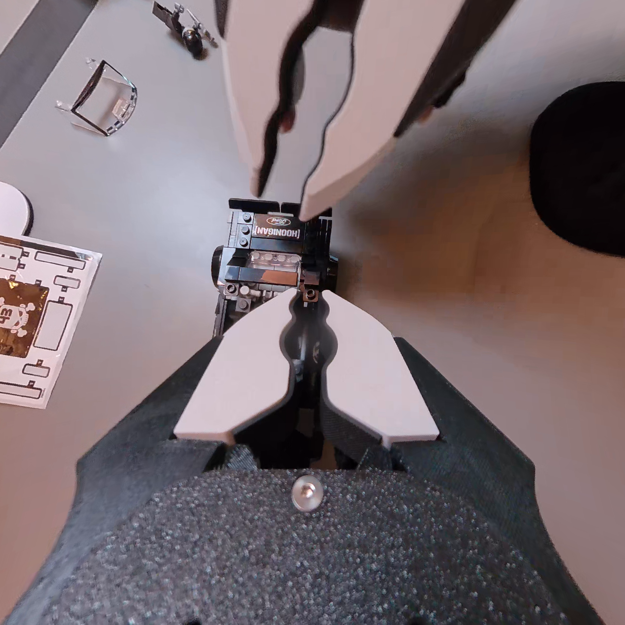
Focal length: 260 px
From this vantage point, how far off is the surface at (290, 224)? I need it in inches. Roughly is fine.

Its depth is about 6 inches.

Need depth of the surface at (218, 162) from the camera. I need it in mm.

I'd estimate 200 millimetres.

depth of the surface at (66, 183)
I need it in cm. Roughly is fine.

20 centimetres.

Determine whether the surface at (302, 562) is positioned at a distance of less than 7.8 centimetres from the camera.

yes

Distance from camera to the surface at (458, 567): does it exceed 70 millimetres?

no

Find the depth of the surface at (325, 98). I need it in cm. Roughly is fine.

It's 21 centimetres away.

